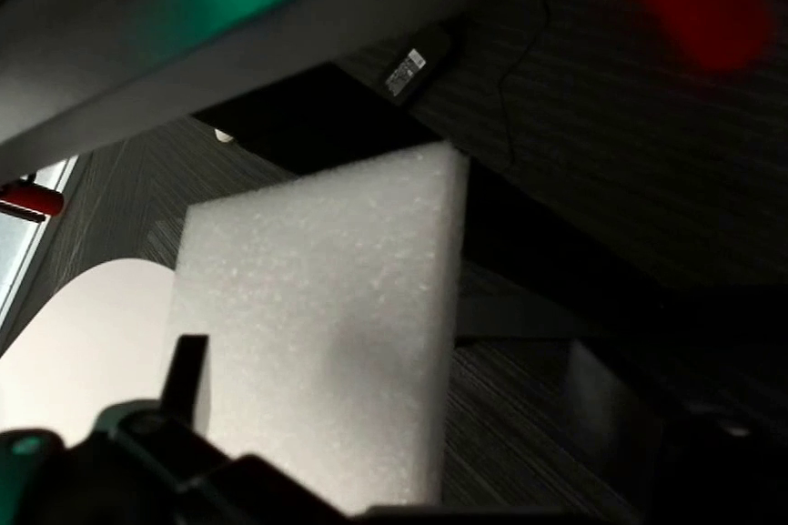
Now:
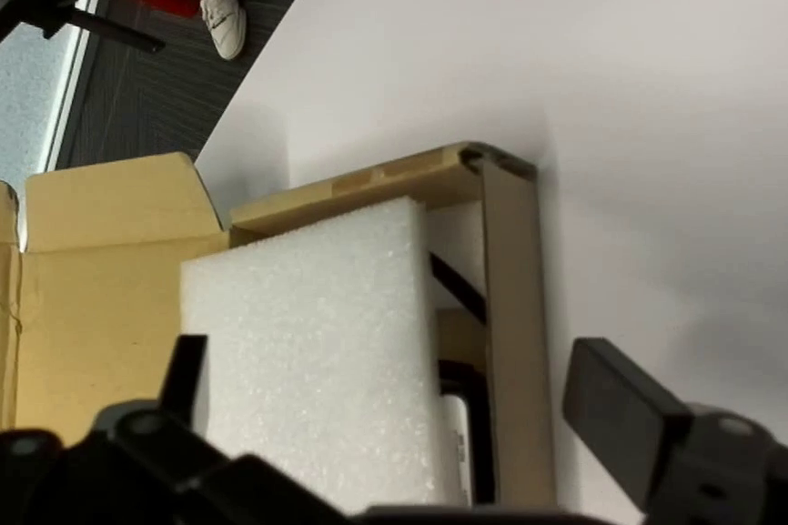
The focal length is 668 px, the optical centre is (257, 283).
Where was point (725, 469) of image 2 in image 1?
on the gripper
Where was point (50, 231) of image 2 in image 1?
out of view
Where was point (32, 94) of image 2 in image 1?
hidden
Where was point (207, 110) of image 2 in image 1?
[198, 182]
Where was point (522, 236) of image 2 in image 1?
out of view
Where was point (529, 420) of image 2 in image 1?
out of view
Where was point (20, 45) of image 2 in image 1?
hidden
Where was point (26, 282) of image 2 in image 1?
out of view
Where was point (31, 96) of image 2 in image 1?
hidden
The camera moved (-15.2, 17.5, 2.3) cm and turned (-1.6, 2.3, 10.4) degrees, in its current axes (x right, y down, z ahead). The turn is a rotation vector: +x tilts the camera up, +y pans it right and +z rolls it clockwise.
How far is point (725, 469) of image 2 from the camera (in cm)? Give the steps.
Match in image 1: it moves with the camera, so can't triangulate
Depth ≈ 9.7 cm
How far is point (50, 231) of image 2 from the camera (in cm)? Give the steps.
Match in image 1: out of view, so can't triangulate
Depth ≈ 34.2 cm
